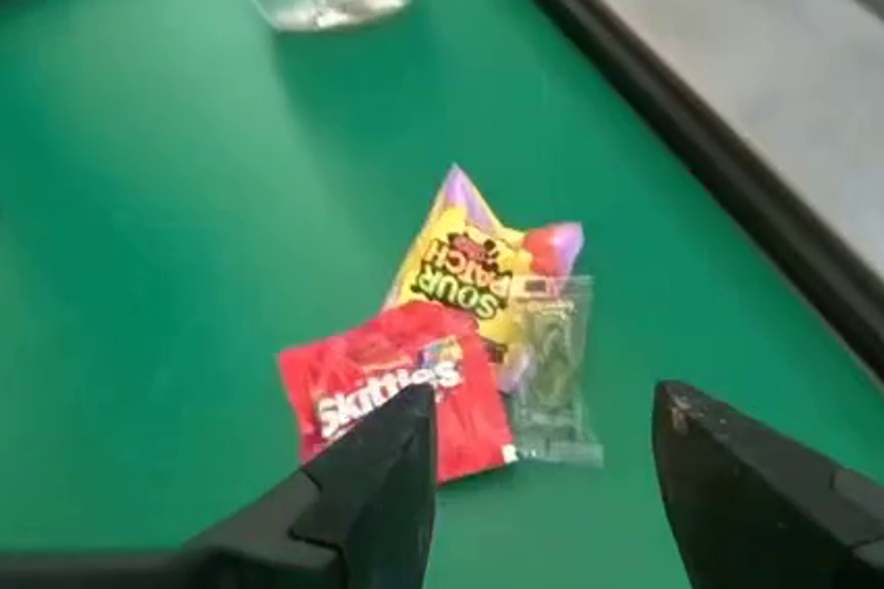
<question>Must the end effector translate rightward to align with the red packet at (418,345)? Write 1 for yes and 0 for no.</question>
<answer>0</answer>
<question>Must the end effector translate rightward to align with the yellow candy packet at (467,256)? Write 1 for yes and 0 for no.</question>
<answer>0</answer>
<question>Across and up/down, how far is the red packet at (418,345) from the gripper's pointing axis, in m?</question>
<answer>left 0.034 m; down 0.050 m</answer>
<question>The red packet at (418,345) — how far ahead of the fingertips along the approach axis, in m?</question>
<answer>0.144 m</answer>
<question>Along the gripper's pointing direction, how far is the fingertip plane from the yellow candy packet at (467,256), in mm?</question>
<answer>169 mm</answer>
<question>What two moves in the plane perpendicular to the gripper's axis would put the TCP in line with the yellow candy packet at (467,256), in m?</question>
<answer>left 0.015 m; down 0.022 m</answer>
